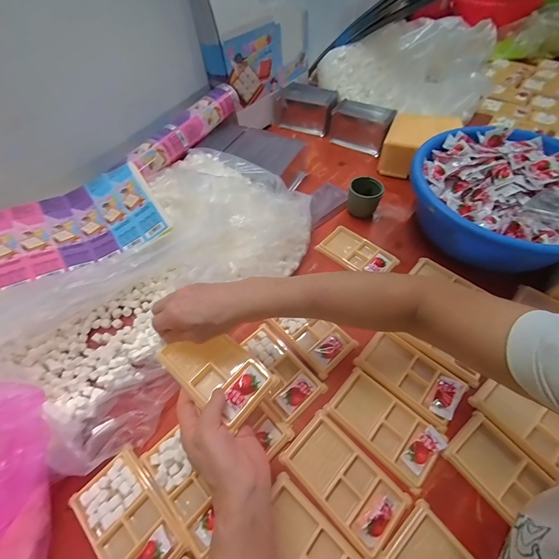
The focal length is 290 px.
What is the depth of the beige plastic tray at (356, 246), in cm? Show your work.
Edges: (327, 236), (387, 271)
Actual size ~ 13.1 cm
Size in the image = sqrt((387 - 327)**2 + (271 - 236)**2) = 69 px
Distance = focal length * actual size / size in the image = 290 * 13.1 / 69 = 55.1 cm
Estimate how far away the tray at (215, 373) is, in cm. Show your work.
Edges: (166, 346), (247, 417)
Actual size ~ 12.9 cm
Size in the image = sqrt((247 - 166)**2 + (417 - 346)**2) = 108 px
Distance = focal length * actual size / size in the image = 290 * 12.9 / 108 = 34.6 cm
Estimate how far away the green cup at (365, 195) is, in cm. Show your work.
Edges: (365, 176), (365, 218)
Actual size ~ 8.8 cm
Size in the image = 218 - 176 = 42 px
Distance = focal length * actual size / size in the image = 290 * 8.8 / 42 = 60.8 cm
